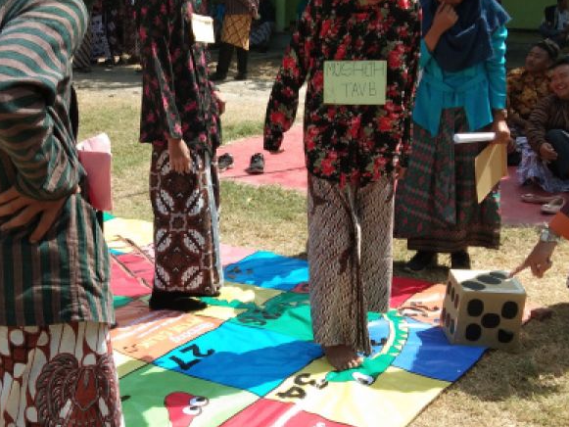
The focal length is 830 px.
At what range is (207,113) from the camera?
3710 mm

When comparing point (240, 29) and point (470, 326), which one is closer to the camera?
point (470, 326)

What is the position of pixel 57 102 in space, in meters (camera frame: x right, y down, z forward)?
(-0.40, -0.20, 1.43)

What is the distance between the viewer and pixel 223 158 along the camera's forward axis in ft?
22.0

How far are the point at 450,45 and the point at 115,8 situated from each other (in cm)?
1011

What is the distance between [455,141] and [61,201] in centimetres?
285

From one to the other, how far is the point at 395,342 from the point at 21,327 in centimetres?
238

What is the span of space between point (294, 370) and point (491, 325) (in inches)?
35.2

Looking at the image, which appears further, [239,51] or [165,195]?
[239,51]

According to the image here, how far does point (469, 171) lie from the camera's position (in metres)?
4.43

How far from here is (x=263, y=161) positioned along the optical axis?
687 cm

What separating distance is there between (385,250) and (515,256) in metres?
1.74

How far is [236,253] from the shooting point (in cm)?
485

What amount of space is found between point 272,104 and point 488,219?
1.69m

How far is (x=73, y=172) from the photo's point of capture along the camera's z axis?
1.49m

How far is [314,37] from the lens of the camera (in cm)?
322

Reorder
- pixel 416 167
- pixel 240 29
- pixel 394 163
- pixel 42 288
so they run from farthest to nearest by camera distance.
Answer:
pixel 240 29, pixel 416 167, pixel 394 163, pixel 42 288

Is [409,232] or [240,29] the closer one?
[409,232]

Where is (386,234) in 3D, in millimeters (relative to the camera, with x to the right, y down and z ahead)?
(417, 86, 3465)

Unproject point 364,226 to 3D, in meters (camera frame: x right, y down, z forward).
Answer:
(0.32, 0.05, 3.42)

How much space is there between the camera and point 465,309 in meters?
3.59

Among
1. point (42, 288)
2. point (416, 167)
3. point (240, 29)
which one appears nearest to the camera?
point (42, 288)

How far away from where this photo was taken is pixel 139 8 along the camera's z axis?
350 centimetres
